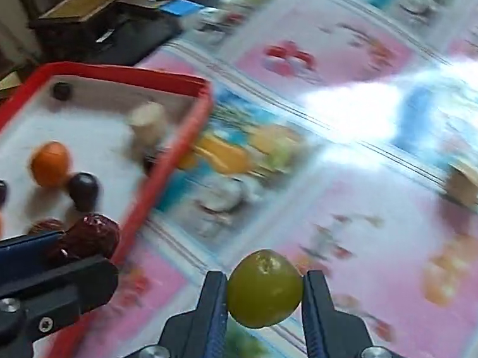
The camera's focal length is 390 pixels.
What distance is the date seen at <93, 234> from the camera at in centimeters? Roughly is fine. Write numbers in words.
thirteen centimetres
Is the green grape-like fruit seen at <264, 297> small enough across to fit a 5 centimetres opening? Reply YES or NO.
YES
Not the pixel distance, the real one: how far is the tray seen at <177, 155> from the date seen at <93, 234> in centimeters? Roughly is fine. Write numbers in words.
thirteen centimetres
